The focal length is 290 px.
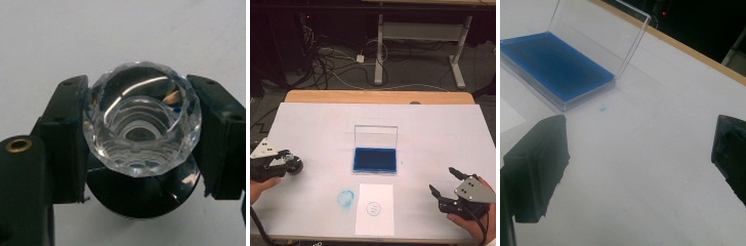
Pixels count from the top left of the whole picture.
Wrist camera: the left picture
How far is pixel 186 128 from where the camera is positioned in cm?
9.2

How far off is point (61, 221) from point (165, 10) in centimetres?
18.4

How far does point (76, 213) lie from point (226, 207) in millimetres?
88

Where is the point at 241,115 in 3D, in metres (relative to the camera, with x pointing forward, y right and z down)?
(0.083, 0.034, -0.002)

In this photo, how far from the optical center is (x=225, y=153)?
0.083 meters

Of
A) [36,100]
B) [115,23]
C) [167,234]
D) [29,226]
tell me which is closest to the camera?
[29,226]

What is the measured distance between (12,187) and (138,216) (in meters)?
0.056

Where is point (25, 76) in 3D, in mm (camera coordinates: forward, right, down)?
(222, -76, -36)

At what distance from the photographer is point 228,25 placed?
0.736 ft

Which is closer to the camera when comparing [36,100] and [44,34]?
[36,100]

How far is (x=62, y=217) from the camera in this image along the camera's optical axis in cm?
17.1

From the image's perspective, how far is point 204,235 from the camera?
0.159m

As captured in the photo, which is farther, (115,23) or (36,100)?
(115,23)

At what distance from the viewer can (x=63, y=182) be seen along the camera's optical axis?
0.284 ft

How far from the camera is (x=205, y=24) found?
0.745 feet

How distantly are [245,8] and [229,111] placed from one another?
0.184 meters

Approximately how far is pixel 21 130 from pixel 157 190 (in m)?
0.127

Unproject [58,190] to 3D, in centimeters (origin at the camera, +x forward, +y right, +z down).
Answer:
(8.7, -2.0, 2.0)

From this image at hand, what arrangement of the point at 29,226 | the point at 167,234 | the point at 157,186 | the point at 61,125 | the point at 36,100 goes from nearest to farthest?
1. the point at 29,226
2. the point at 61,125
3. the point at 157,186
4. the point at 167,234
5. the point at 36,100

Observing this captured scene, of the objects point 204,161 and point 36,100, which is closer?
point 204,161

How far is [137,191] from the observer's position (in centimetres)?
10.8

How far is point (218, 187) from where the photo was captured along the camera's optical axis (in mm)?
89
